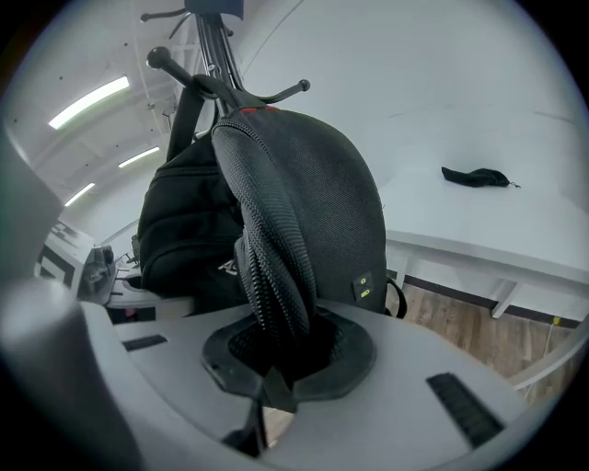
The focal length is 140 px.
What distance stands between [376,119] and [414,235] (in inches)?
27.12

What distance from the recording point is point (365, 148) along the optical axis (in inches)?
25.66

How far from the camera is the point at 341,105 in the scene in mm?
604

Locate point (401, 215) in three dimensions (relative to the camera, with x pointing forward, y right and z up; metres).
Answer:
(0.262, 0.235, 0.035)

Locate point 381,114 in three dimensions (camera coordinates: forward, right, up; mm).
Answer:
(496, 426, 578)

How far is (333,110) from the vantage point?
656 millimetres

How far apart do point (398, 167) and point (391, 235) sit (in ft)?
1.909

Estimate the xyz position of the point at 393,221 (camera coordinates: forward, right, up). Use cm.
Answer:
(25.5, 20.6, 2.2)

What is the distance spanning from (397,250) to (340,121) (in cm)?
80.6

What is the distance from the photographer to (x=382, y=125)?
52.4cm

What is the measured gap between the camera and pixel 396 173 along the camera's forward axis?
59.5cm

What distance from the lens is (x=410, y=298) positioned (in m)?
0.708

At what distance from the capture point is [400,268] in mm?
772

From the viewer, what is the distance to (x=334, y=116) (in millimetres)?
673

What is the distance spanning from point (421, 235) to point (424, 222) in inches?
1.91

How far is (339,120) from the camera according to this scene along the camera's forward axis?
0.672 meters

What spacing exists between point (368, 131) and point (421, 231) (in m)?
0.683
